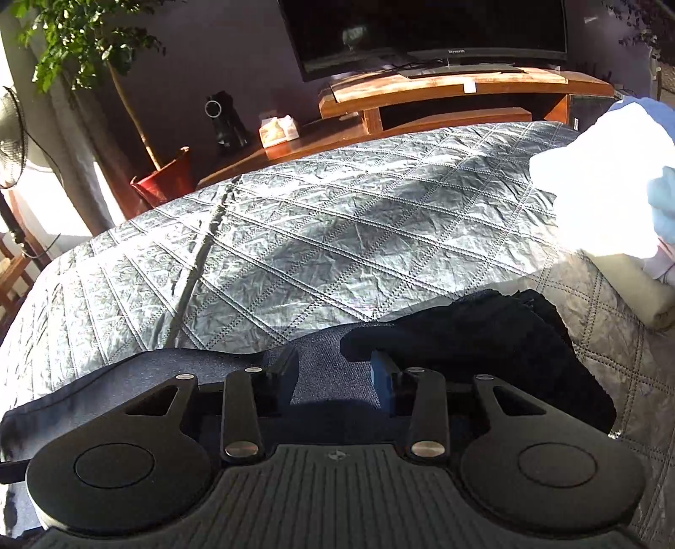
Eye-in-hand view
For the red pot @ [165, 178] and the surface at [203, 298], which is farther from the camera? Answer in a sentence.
I think the red pot @ [165, 178].

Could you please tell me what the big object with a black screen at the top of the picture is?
A television

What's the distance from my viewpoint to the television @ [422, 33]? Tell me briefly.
786mm.

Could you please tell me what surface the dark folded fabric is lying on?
A silvery quilted bedspread

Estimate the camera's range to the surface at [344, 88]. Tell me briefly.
Estimated at 910mm.

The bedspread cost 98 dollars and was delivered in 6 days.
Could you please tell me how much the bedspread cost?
The bedspread cost 98 dollars.

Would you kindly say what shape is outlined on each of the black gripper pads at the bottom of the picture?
Each pad has a rounded oval outlined on it.

